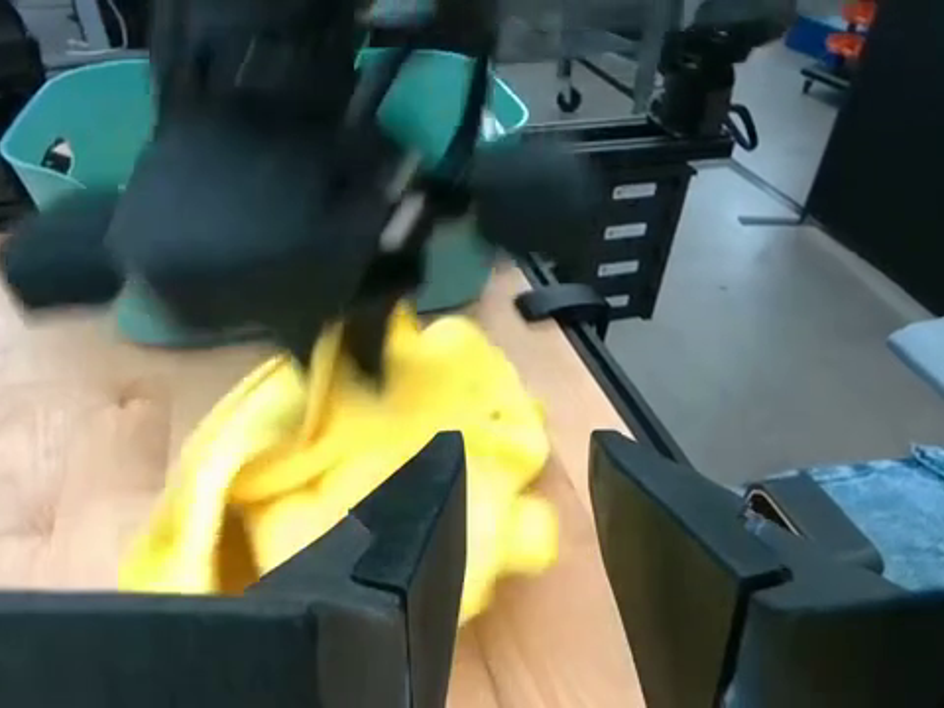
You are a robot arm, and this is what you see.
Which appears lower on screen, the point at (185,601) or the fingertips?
the point at (185,601)
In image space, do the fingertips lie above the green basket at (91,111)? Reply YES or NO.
NO
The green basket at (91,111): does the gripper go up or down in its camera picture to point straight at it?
up
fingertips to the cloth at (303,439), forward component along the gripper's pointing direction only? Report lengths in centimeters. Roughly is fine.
12
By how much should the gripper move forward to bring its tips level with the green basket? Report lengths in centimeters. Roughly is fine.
33
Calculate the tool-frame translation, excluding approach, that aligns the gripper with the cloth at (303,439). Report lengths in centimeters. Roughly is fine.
left: 7, down: 6
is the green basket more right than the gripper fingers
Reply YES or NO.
NO
